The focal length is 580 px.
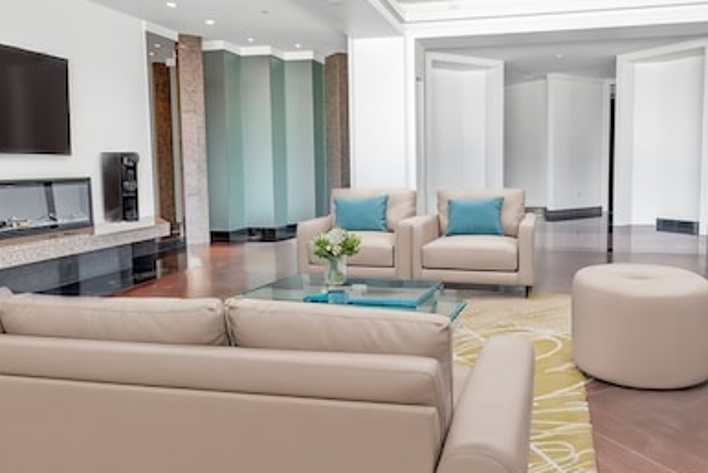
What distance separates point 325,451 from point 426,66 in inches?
289

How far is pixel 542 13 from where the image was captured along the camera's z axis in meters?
6.33

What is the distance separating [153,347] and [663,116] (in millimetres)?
9004

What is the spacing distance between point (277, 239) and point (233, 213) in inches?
30.2

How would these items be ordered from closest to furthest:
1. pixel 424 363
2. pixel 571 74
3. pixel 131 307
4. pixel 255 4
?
pixel 424 363, pixel 131 307, pixel 255 4, pixel 571 74

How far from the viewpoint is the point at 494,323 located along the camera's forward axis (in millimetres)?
3925

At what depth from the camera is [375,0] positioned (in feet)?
18.7

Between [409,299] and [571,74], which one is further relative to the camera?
[571,74]

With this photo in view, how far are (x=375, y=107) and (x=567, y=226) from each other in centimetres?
412

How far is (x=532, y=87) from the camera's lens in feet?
35.0

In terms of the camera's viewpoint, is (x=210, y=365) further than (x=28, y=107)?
No

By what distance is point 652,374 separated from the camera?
2769mm

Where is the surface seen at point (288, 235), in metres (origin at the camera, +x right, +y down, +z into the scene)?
(-0.99, -0.03, 9.28)

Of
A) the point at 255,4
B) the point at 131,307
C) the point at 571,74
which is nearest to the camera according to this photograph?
the point at 131,307

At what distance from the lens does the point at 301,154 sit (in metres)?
9.44

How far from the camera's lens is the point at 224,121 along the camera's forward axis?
27.6ft

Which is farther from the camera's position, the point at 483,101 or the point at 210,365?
the point at 483,101

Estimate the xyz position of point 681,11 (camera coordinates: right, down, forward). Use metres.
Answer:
(3.60, -2.47, 5.83)

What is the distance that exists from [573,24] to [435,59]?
285 centimetres

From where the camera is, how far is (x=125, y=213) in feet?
21.4

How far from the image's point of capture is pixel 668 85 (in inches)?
328

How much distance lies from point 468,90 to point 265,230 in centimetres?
411

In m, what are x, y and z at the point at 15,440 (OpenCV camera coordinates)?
(-0.89, 0.54, 1.68)
